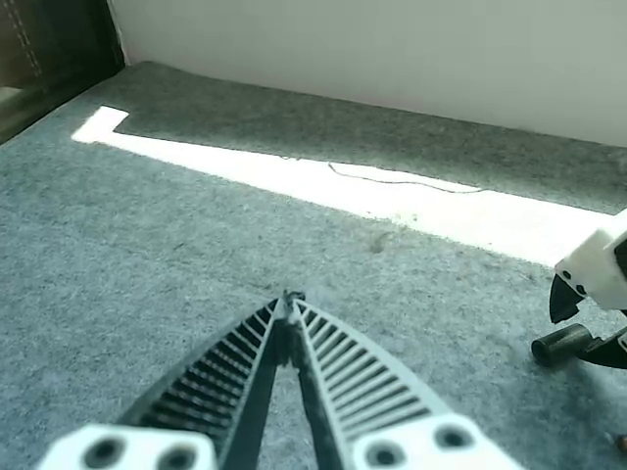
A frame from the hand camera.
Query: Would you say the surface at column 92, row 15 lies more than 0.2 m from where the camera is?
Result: yes
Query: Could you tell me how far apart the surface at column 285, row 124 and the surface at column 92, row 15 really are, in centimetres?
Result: I get 29.8 cm.
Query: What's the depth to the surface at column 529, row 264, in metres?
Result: Depth: 0.346 m.
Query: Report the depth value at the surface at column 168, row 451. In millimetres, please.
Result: 72 mm or so.
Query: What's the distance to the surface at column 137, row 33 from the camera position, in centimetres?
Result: 59.1 cm from the camera.
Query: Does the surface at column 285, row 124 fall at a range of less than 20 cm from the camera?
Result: no
